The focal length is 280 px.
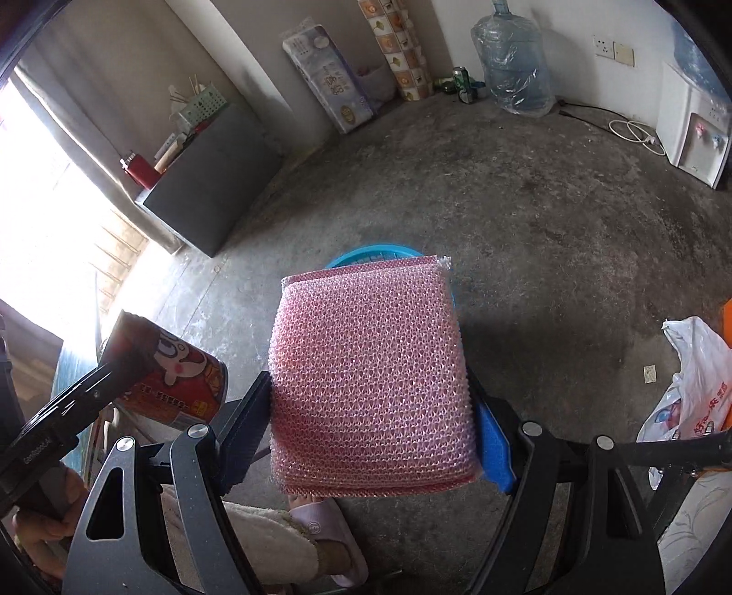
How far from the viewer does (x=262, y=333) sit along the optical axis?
766 millimetres

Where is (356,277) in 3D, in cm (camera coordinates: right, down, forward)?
(-0.3, -1.2, 13.3)

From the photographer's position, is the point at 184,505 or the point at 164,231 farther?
the point at 164,231

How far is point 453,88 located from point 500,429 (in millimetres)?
1364

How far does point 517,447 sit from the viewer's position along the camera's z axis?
6.8 cm

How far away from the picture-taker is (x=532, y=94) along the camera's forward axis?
26.22 inches

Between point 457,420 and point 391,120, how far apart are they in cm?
124.1

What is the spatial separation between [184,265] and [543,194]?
149.6cm

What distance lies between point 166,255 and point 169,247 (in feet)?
0.680

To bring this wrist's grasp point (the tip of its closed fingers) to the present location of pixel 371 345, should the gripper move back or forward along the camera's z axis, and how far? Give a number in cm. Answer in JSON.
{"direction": "back", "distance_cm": 2.2}

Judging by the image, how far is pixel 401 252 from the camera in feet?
1.385

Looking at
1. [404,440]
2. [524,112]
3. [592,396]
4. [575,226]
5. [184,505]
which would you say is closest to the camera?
[184,505]

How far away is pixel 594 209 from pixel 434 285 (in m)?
0.730

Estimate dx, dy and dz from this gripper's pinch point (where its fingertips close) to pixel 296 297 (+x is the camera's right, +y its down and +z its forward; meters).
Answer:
(-0.032, -0.039, 0.002)

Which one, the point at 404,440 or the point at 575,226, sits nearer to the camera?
the point at 404,440

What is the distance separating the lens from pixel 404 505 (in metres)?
0.432

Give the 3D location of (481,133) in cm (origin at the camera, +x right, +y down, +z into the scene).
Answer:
(41.2, -58.3, 78.2)

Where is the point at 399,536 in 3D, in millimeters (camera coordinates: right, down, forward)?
(73, 454, 403)

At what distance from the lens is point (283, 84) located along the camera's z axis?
0.882m

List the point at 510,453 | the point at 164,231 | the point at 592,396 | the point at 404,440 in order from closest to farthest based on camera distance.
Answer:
1. the point at 510,453
2. the point at 404,440
3. the point at 592,396
4. the point at 164,231

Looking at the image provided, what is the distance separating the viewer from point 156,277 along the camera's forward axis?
132.9cm

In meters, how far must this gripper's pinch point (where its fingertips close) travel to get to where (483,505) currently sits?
0.467

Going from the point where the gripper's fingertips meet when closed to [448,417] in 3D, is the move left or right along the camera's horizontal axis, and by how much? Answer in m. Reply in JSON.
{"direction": "right", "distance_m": 0.028}

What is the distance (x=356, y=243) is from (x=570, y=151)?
0.757m

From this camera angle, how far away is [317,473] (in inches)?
3.59

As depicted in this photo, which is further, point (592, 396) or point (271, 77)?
point (271, 77)

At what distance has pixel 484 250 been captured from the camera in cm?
60.1
